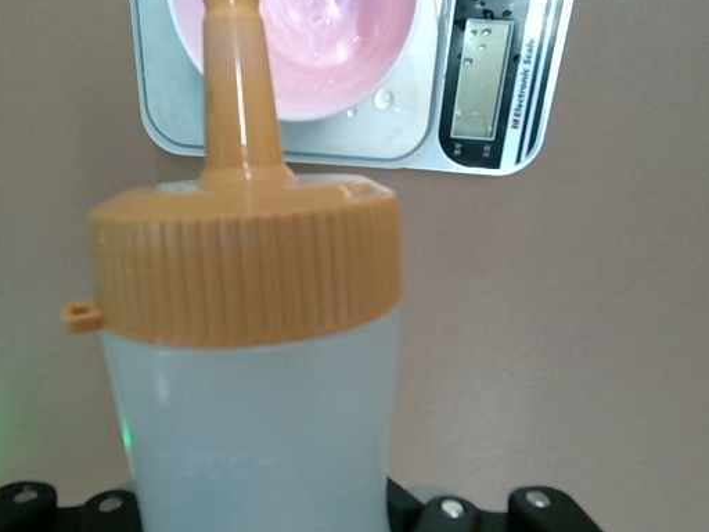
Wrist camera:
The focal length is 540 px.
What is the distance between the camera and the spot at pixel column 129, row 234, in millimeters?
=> Its depth is about 70 millimeters.
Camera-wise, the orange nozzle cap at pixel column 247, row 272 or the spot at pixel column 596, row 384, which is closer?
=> Should be the orange nozzle cap at pixel column 247, row 272.
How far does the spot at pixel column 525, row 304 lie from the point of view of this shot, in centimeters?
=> Somewhere near 32.9 centimeters.
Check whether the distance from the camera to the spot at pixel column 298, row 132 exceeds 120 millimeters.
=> yes
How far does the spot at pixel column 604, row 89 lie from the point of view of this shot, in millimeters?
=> About 274 millimeters from the camera.
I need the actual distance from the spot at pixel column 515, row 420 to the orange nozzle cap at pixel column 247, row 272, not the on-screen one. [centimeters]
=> About 33.9 centimeters.
